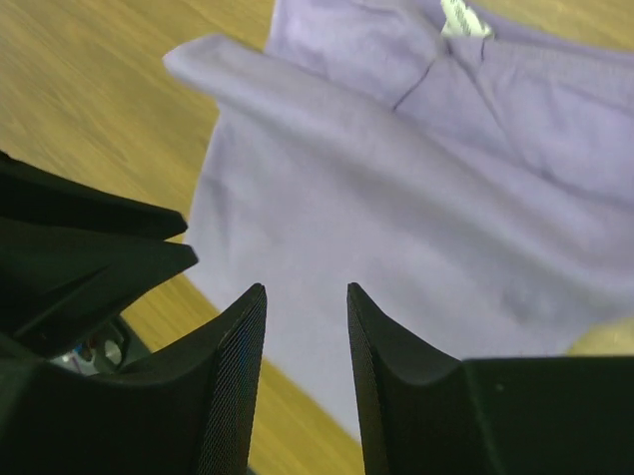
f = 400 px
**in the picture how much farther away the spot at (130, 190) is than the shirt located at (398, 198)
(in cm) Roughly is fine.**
14

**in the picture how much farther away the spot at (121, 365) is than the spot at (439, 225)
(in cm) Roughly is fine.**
25

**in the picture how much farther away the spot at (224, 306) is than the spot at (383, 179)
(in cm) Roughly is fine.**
11

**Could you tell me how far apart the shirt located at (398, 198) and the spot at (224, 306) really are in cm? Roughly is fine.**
18

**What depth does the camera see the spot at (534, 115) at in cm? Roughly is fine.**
18

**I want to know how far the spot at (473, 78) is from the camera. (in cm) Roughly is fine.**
19

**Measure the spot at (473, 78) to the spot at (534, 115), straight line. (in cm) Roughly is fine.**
3

